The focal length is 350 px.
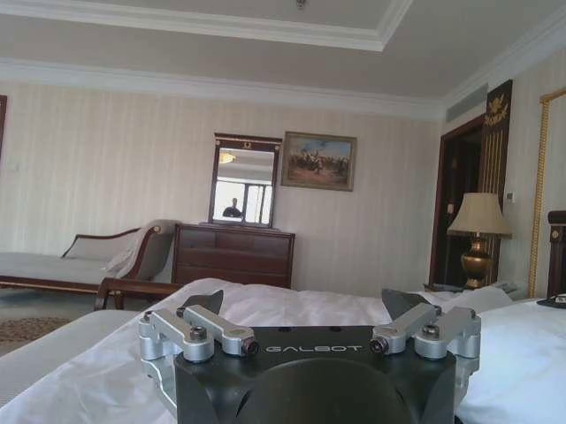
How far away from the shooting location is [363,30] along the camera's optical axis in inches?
110.12

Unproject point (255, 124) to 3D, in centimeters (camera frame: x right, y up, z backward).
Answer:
(-31.5, 99.3, -377.3)

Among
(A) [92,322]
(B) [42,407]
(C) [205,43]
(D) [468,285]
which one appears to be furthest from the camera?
(C) [205,43]

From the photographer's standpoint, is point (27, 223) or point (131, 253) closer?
point (131, 253)

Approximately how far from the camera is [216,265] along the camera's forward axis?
128.57 inches

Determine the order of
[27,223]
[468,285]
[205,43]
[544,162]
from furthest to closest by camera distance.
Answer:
1. [27,223]
2. [205,43]
3. [468,285]
4. [544,162]

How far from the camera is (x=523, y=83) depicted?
8.328 ft

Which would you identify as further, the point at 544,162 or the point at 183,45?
the point at 183,45

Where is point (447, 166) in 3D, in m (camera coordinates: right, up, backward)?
(1.700, 0.526, -3.632)

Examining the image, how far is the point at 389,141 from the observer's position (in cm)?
381.3

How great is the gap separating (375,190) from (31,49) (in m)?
3.735

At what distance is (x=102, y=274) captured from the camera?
9.937 ft

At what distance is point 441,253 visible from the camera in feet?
11.872

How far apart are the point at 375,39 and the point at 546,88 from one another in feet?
4.209

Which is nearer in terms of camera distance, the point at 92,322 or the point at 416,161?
the point at 92,322

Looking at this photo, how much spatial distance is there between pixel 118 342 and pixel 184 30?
8.869 ft

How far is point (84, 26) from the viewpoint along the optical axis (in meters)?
2.887

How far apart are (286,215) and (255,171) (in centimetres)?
58.2

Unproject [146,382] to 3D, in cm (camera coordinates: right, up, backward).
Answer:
(-27.7, -33.3, -69.7)

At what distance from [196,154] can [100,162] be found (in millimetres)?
1031

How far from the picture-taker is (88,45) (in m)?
3.201

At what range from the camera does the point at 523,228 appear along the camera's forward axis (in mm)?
2401

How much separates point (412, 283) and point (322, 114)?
2.087 metres
